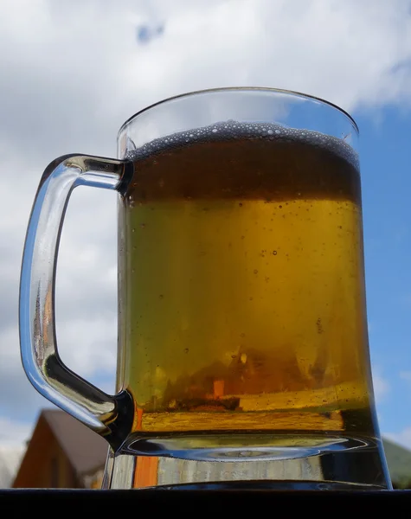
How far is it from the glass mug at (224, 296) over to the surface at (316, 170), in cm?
Best guess: 6.2 cm.

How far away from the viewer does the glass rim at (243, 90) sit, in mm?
About 379 mm from the camera.

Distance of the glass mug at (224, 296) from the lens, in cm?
That's 34.9 cm.

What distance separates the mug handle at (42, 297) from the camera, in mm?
Maybe 366 mm.

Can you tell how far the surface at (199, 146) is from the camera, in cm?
The surface at (199, 146) sits about 37.4 cm away.

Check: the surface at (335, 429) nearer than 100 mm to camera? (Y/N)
N

